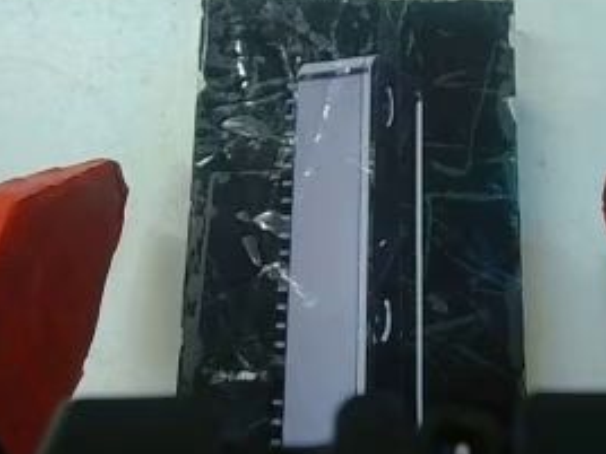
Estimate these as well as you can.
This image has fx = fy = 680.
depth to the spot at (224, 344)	0.109m
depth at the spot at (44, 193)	0.100m
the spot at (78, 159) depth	0.142m
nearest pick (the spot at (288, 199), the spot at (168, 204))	the spot at (288, 199)
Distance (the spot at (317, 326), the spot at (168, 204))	0.047m
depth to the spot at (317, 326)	0.108m
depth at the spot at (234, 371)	0.108m
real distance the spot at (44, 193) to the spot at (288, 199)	0.036m
